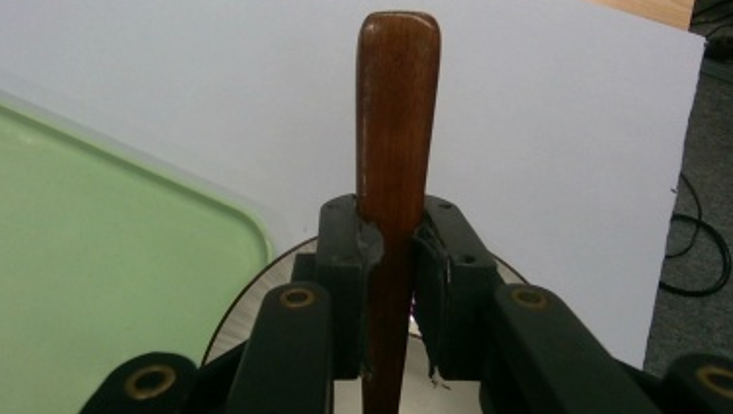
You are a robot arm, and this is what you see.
depth of the spot at 32,323: 8.6 inches
the spot at 386,110 camera depth: 3.1 inches
the spot at 280,227 camera distance: 9.7 inches
